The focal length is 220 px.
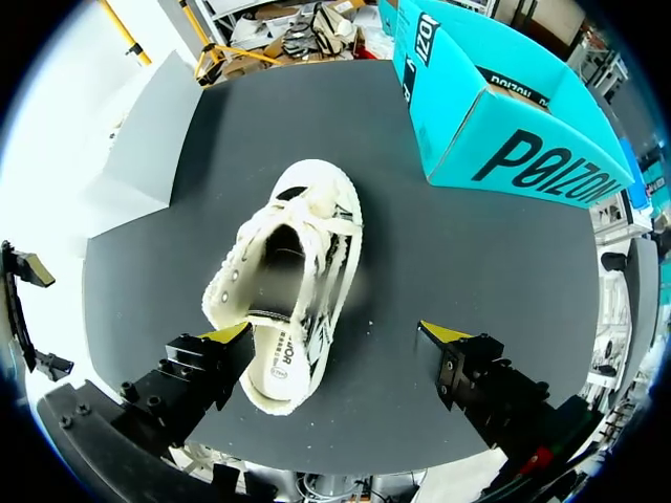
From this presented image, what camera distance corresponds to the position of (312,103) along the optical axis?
28.1 cm

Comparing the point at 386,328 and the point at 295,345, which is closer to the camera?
the point at 295,345

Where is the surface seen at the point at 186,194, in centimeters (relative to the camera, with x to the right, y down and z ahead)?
(-22.8, -8.3, 27.2)

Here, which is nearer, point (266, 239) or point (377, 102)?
point (266, 239)

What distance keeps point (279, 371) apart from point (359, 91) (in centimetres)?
38.6

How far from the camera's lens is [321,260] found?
16.0 cm

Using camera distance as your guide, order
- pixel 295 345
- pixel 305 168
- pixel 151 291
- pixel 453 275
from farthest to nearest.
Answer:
pixel 151 291 → pixel 453 275 → pixel 305 168 → pixel 295 345

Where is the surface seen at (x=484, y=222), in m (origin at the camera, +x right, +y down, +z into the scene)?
(0.182, -0.033, 0.228)

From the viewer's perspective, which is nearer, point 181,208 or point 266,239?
point 266,239

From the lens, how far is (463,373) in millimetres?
62

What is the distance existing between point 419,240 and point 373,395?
0.594 ft

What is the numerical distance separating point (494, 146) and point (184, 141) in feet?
1.501

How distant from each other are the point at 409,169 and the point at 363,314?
17.8cm

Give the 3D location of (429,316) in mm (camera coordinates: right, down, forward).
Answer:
(99, 73, 216)

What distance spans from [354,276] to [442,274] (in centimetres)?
9.8

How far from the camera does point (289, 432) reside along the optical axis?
20.1cm

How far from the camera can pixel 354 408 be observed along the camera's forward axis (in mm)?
203

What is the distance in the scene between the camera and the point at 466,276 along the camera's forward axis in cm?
22.0

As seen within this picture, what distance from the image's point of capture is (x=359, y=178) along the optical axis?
0.250 metres

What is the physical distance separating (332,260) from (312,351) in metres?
0.076

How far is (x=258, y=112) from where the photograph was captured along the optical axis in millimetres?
288

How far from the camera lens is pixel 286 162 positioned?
0.864 ft

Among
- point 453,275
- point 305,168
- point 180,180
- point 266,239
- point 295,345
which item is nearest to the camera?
point 295,345
